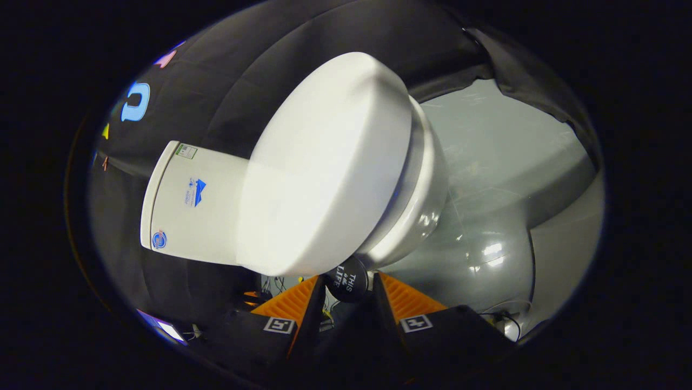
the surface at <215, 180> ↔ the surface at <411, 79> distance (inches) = 27.6
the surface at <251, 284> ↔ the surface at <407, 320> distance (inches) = 54.2
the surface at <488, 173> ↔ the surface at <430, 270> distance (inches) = 11.8
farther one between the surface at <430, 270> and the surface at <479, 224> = surface at <430, 270>
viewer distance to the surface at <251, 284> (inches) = 40.2
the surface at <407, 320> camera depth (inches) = 2.4
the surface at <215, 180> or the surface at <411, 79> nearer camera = surface at <215, 180>
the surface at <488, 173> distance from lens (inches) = 12.5
